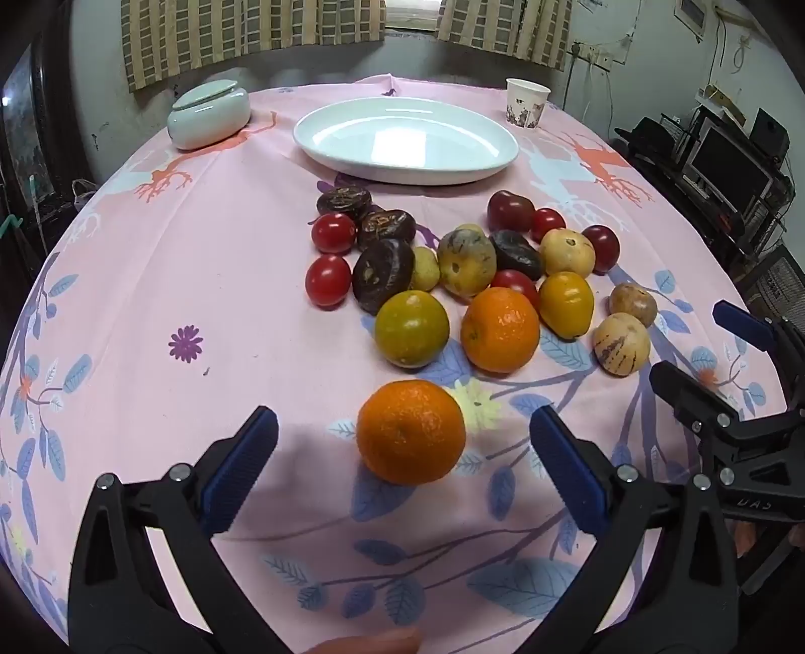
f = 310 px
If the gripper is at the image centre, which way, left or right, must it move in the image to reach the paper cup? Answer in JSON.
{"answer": "right"}
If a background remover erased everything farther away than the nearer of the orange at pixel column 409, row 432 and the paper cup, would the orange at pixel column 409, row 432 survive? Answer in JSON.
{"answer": "yes"}
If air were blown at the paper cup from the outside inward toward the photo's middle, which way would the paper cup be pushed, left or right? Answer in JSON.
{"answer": "left"}
